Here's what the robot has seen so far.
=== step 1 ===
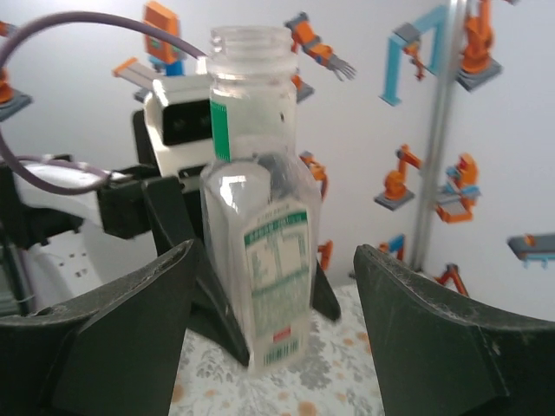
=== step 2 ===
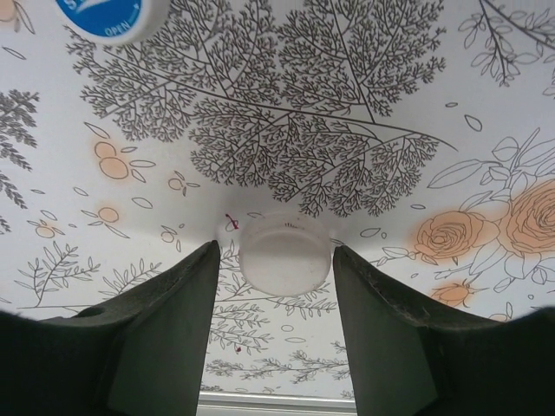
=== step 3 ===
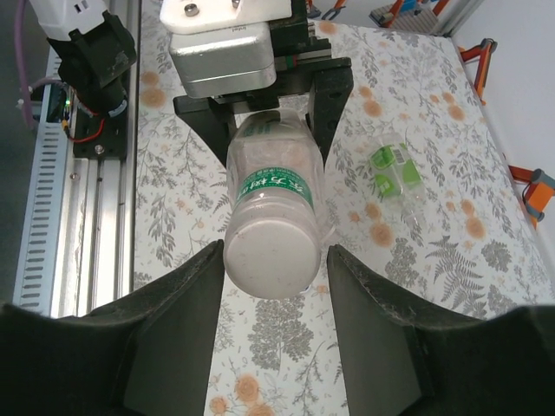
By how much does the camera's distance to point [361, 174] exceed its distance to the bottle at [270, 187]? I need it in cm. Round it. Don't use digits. forty-four centimetres
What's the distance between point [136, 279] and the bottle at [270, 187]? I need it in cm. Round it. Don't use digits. thirty-six centimetres
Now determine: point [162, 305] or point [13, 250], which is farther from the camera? point [13, 250]
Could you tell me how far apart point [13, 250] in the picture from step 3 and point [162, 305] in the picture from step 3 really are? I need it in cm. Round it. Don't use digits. forty-six centimetres
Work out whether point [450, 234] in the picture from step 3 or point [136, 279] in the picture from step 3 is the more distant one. point [450, 234] in the picture from step 3
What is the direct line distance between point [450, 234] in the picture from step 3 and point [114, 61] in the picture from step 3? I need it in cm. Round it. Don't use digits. fifty-eight centimetres
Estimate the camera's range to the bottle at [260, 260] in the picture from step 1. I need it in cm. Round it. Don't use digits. seventeen centimetres
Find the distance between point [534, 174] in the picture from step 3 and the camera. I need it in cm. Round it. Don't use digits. sixty-eight centimetres
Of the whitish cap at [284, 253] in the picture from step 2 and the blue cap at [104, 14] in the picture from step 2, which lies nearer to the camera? the blue cap
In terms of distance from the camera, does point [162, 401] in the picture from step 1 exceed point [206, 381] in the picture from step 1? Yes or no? no
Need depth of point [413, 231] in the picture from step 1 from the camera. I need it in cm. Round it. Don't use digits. one hundred one centimetres
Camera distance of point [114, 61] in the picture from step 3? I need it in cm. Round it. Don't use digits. forty-two centimetres
